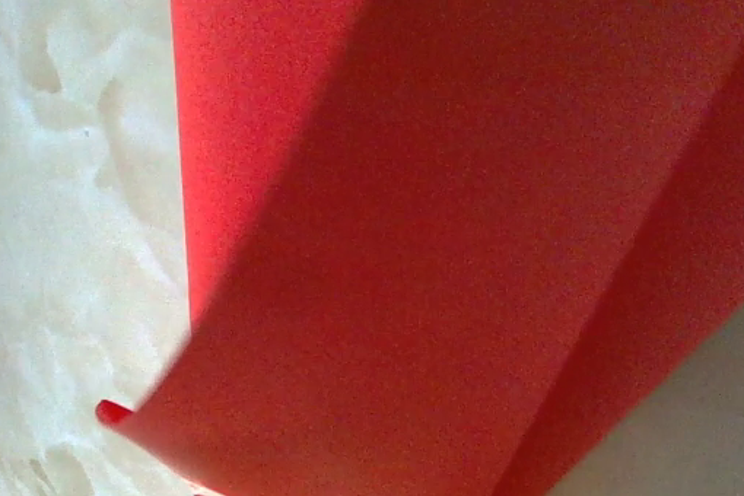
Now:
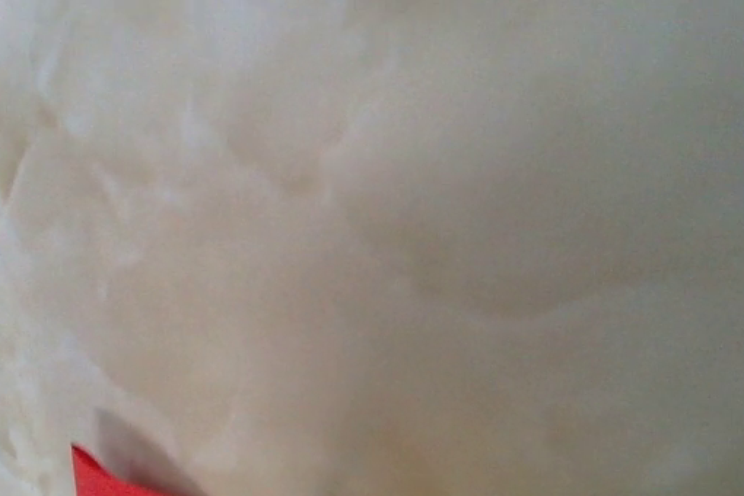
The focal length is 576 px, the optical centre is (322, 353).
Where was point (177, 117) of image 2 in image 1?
out of view
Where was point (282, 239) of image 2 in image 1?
out of view
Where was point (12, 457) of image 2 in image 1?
[53, 93]
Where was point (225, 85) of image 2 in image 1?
out of view
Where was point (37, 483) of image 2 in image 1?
[97, 114]
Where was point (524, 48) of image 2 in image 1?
out of view
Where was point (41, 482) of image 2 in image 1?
[105, 104]
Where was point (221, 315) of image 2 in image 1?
out of view
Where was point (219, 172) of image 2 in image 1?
out of view
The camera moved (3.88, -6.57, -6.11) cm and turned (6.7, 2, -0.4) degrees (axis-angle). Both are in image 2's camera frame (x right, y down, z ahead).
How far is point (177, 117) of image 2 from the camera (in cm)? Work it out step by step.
In image 1: out of view, so can't triangulate
Depth by eye ≈ 9.2 cm
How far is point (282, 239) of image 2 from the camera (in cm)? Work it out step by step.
In image 1: out of view, so can't triangulate
Depth by eye ≈ 8.4 cm
